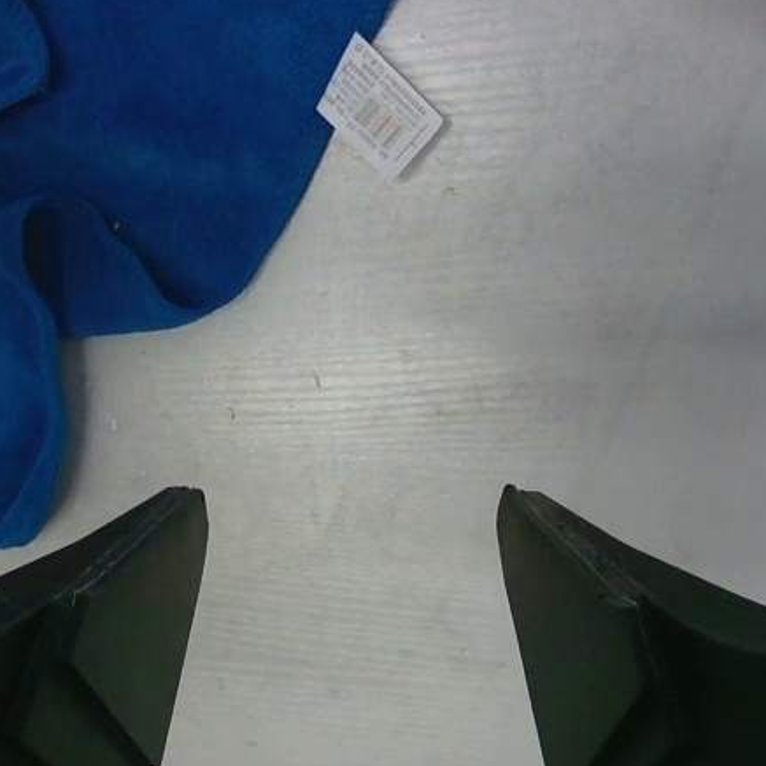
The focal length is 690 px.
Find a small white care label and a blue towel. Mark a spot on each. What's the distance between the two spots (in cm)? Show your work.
Small white care label: at (374, 107), depth: about 21.9 cm
Blue towel: at (34, 169), depth: about 25.1 cm
Difference across the image: about 12.4 cm
Depth difference = 25.1 - 21.9 = 3.2 cm
Total distance = sqrt(difference across the image^2 + depth difference^2) = sqrt(12.4^2 + 3.2^2) = 12.8 cm
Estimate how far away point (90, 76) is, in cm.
23.7
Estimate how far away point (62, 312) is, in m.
0.268
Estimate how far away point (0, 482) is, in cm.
29.8
